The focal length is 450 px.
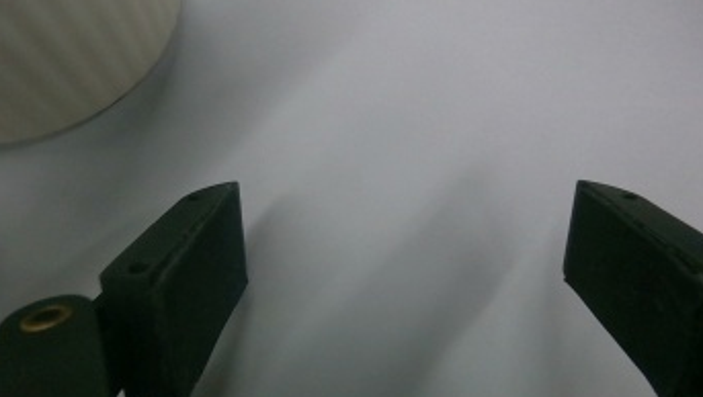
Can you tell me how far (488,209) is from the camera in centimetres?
12.6

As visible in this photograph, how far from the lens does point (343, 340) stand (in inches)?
4.39

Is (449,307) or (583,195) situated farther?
(449,307)

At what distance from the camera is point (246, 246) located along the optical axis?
0.115 meters

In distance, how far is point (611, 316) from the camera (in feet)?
0.269

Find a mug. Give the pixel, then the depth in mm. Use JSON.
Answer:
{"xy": [39, 27], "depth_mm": 84}

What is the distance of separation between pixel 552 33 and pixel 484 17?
24 mm

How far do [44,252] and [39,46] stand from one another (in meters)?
0.050

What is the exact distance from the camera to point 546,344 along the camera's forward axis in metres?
0.117

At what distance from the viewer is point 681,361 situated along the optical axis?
66 millimetres

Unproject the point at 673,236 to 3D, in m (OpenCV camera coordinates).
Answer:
(0.052, 0.006, 0.070)

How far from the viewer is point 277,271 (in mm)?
114

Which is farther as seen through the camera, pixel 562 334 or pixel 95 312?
pixel 562 334

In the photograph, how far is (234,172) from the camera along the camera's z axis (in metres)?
0.120

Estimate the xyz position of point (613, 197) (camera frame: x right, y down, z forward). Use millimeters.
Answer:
(51, 0, 84)

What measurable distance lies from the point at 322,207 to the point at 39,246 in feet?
0.226

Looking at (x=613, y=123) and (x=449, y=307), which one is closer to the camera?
(x=449, y=307)

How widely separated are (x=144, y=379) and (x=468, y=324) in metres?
0.078
